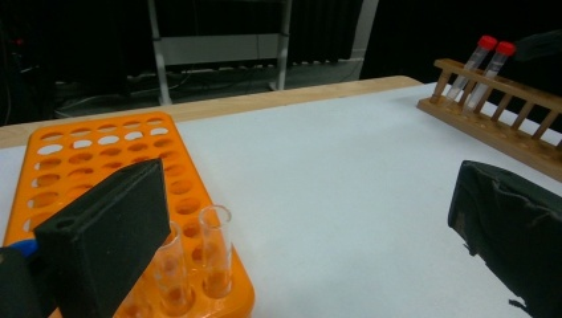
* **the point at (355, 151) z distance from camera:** 15in.
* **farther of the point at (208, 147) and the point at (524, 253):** The point at (208, 147).
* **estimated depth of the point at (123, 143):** 10in.
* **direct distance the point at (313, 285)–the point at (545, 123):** 17in.
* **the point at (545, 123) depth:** 16in.
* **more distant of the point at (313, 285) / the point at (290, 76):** The point at (290, 76).
